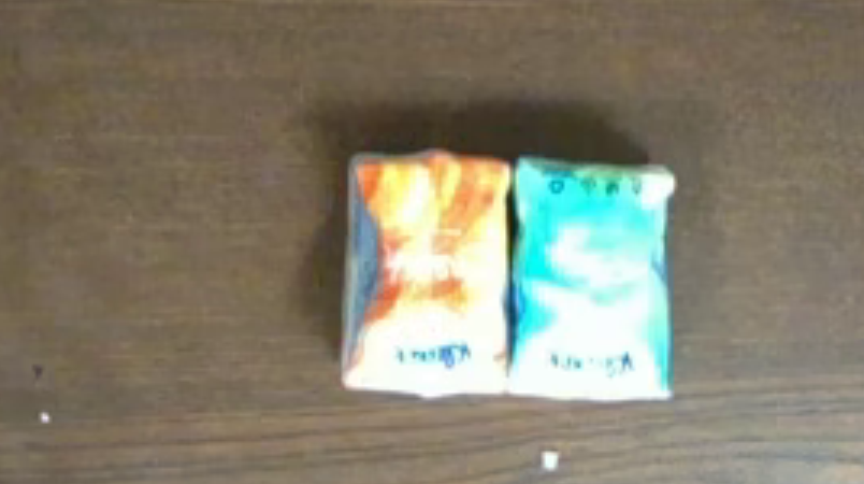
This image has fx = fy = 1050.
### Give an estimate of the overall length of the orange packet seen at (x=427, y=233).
roughly 7.7 centimeters

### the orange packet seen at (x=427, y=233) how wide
roughly 5.1 centimeters

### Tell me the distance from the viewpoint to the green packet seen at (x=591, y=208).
roughly 32.5 centimeters

